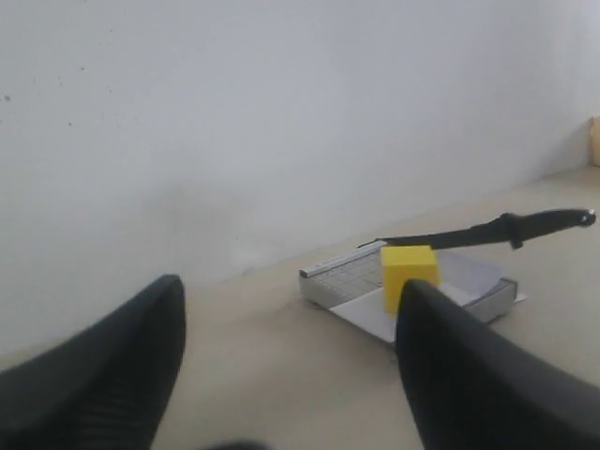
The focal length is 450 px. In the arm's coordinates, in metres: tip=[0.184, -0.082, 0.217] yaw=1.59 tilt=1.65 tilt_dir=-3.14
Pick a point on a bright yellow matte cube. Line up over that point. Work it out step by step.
Bright yellow matte cube: at (403, 262)
Spot straight below the gripper: below the image
Error right in the image ≈ 0.122 m
Error up in the image ≈ 0.372 m
Image right, in the arm's axes = (cos(yaw), sin(yaw)) = (cos(1.59), sin(1.59)) = (-0.019, 1.000)
Image up, in the arm's axes = (-sin(yaw), cos(yaw)) = (-1.000, -0.019)
Move = error right · image right + error up · image up = 0.122 · (-0.019, 1.000) + 0.372 · (-1.000, -0.019) = (-0.374, 0.115) m
New position = tip + move = (0.184, -0.082) + (-0.374, 0.115) = (-0.190, 0.033) m
Length of the move = √((-0.374)² + 0.115²) = 0.391 m
Lined up already (within 0.02 m)? 0.391 ≥ 0.02, so no
